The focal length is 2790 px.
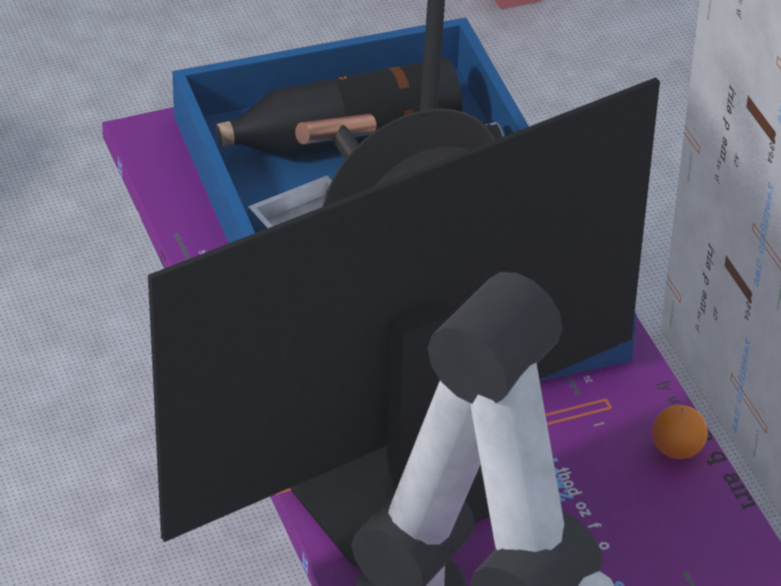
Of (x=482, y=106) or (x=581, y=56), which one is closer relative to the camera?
(x=482, y=106)

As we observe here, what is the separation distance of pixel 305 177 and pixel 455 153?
0.253m

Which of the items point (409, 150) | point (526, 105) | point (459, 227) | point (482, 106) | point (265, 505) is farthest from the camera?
point (526, 105)

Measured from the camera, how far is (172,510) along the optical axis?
2.936 meters

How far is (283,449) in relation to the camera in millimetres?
2976

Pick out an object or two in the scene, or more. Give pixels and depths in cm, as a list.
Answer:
- monitor (362, 306): 290.5 cm

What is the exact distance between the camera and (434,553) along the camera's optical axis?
2.900 m

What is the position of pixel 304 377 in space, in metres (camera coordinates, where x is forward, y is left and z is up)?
(2.923, 0.090, -0.088)

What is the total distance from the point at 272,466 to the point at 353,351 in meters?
0.157

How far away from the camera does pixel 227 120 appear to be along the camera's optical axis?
3621mm

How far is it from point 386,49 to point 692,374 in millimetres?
851

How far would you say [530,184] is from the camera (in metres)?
2.936

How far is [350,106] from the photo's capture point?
138.85 inches

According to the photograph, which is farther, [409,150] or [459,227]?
[409,150]

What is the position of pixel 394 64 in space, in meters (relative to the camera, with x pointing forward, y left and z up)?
(3.673, -0.005, 0.300)

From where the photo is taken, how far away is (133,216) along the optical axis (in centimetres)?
446.2

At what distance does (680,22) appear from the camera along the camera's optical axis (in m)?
4.874

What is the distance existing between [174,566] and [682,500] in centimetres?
100.8
